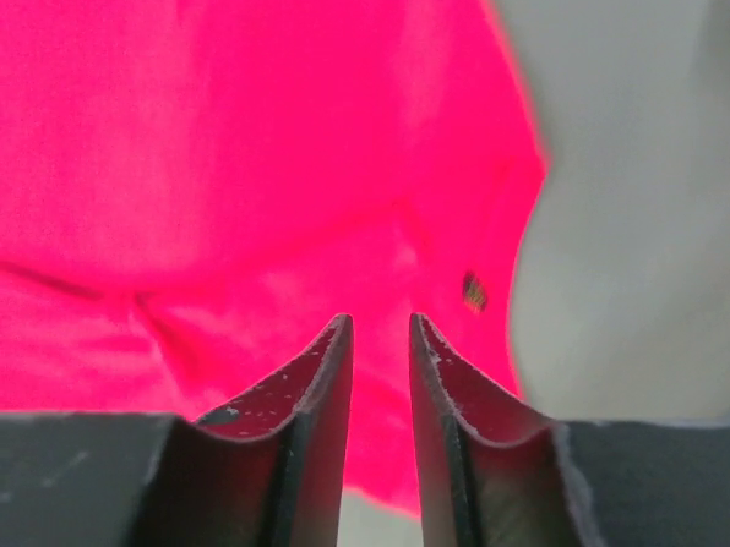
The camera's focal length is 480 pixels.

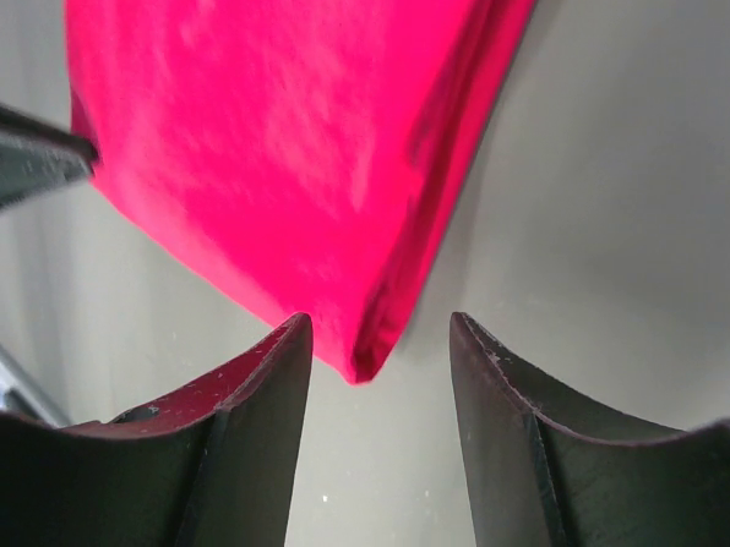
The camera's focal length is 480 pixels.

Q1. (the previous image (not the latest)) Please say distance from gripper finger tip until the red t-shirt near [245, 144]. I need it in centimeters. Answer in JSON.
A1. {"value_cm": 16.8}

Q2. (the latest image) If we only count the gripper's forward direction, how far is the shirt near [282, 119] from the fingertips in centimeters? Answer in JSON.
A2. {"value_cm": 7.8}

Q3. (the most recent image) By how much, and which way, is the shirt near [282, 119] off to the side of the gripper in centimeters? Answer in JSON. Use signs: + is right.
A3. {"right_cm": -3.8}

